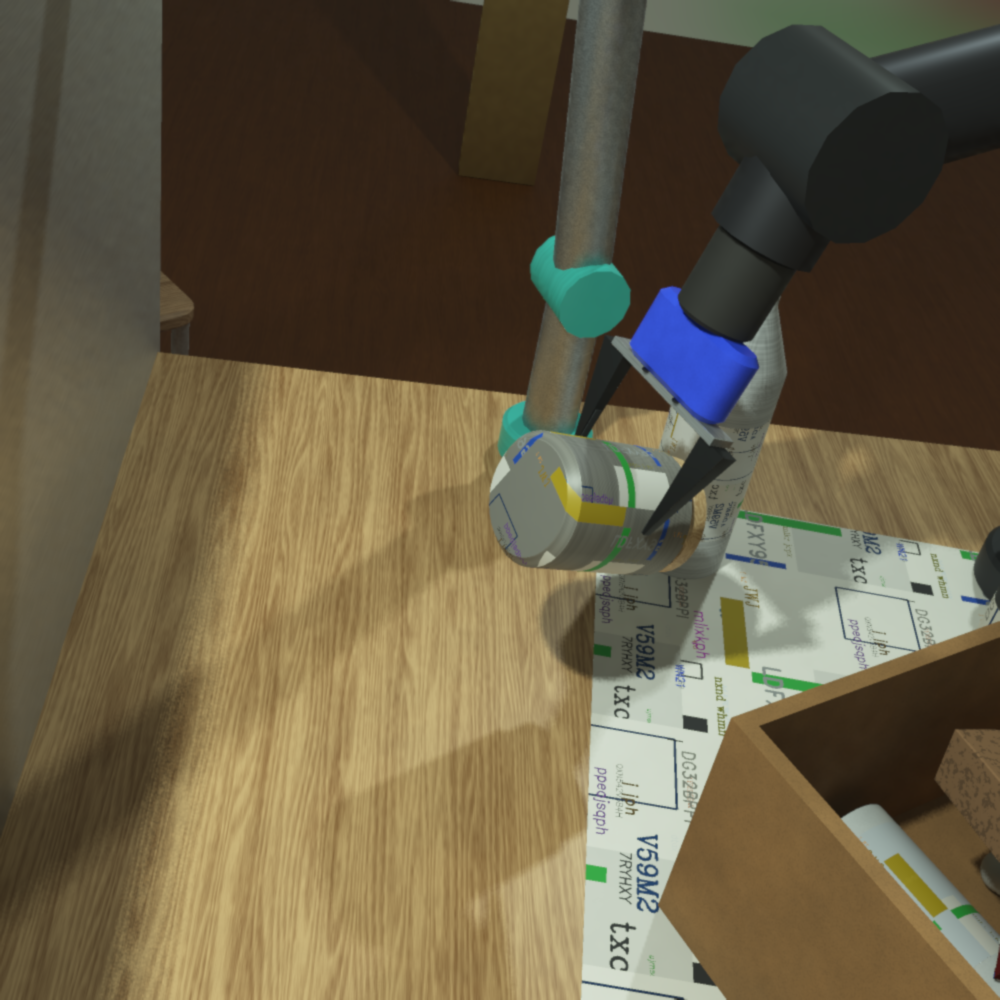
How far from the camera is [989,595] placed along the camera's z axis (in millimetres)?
1108

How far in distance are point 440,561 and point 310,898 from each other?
0.327 m

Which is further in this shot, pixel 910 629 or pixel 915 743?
pixel 910 629

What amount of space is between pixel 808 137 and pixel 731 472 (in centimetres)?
35.8

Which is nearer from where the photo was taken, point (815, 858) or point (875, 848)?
point (815, 858)

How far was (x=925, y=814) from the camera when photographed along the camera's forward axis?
90.7 cm

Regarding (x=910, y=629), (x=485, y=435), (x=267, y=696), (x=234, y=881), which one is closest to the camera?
(x=234, y=881)

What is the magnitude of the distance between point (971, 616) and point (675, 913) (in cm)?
43.7

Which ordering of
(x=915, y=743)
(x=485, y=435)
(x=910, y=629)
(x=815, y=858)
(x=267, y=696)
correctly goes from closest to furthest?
1. (x=815, y=858)
2. (x=915, y=743)
3. (x=267, y=696)
4. (x=910, y=629)
5. (x=485, y=435)

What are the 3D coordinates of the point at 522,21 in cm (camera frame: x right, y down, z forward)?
(6.0, -127.0, 350.2)

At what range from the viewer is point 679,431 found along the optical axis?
1.004 metres

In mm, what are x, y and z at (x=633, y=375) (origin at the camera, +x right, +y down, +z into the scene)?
(309, -288, 3056)

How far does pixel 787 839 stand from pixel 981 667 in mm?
209

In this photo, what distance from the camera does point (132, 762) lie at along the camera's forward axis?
0.837 meters

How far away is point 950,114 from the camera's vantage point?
28.49 inches

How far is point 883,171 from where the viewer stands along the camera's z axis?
0.710 m

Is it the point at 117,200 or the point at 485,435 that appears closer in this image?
the point at 117,200

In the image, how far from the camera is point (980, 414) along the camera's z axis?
3174 mm

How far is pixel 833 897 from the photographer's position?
669 millimetres

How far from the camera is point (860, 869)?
64.7 centimetres

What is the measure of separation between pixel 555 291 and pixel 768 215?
33.0cm

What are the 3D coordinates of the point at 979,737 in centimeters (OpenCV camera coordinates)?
(27.7, 13.7, 76.2)

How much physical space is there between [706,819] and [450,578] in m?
0.337
